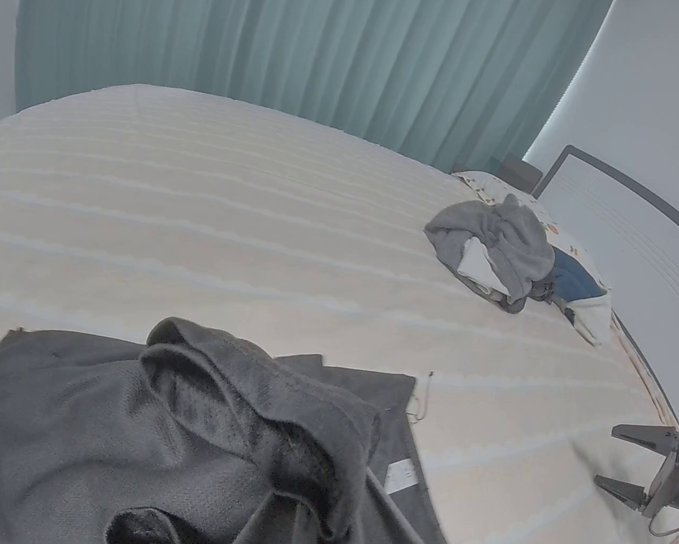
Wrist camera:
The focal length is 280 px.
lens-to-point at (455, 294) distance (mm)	387
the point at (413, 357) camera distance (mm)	259
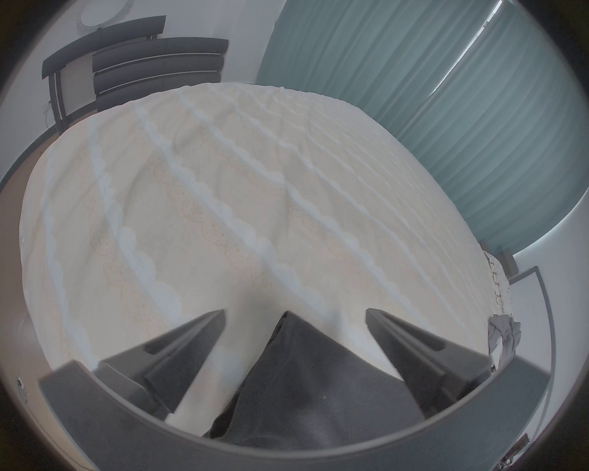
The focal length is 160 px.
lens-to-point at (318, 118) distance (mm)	341
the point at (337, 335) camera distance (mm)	117
